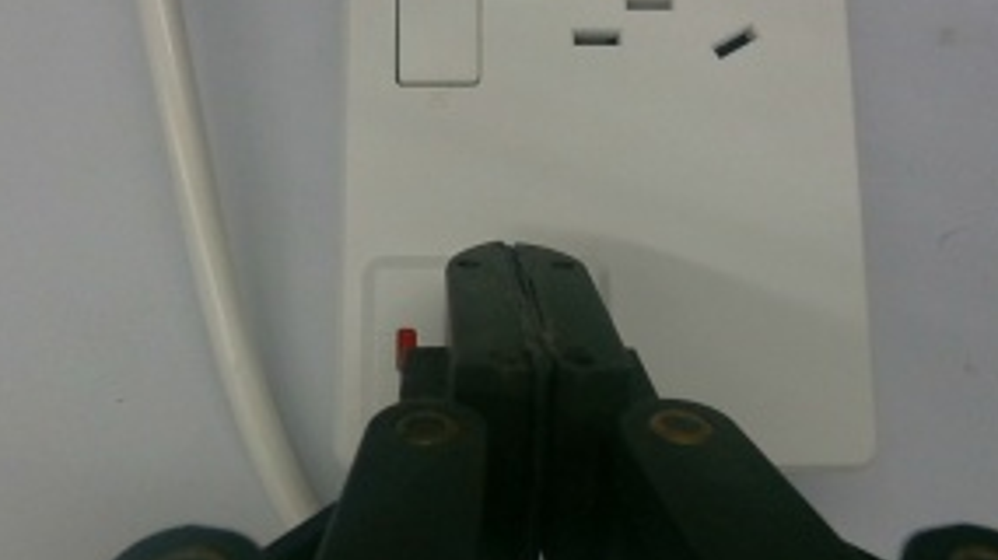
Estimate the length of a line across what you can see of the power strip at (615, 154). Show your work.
Real span ≈ 8.2 cm
Endpoints: (348, 154), (856, 154)
Apparent span = 856 − 348 = 508 px
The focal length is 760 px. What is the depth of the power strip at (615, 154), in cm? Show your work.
Distance = focal length × real span / apparent span = 760 × 8.2 / 508 = 12.3 cm
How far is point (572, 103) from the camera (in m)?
0.12
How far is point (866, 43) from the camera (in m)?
0.15
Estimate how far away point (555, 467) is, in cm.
7.6
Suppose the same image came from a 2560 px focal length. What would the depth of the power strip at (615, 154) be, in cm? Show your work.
Distance = focal length × real span / apparent span = 2560 × 8.2 / 508 = 41.3 cm
